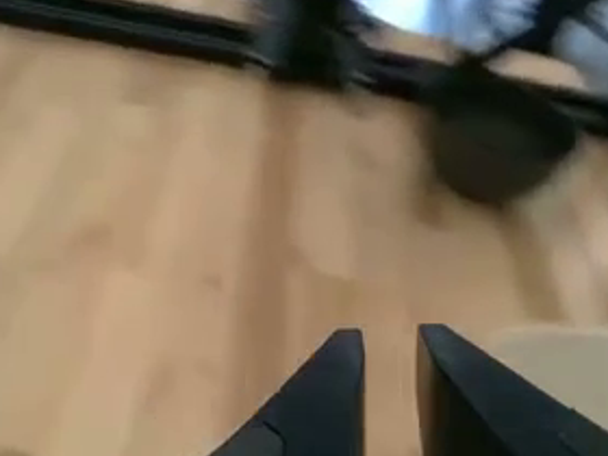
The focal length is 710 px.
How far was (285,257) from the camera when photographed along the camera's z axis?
54.4 cm

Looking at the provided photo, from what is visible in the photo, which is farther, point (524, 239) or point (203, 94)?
point (203, 94)

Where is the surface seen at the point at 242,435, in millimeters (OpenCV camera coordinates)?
(-6, 21, 70)

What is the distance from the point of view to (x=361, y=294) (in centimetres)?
52.9

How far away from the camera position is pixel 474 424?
0.245 ft

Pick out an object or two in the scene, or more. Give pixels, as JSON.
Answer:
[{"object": "black bowl", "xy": [502, 153]}]

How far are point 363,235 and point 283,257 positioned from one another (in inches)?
3.06

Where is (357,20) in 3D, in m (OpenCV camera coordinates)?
(0.056, -0.215, 0.730)

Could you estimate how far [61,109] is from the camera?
631mm

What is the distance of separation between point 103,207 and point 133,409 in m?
0.187

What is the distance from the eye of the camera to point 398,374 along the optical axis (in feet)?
1.561

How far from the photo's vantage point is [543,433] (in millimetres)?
69

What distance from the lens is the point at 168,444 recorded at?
15.86 inches

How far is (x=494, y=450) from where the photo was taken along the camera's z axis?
0.069m

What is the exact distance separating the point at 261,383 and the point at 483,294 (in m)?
0.207

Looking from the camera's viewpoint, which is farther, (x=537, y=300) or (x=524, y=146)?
(x=524, y=146)

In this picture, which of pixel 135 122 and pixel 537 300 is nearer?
pixel 537 300

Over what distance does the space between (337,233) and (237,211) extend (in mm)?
83
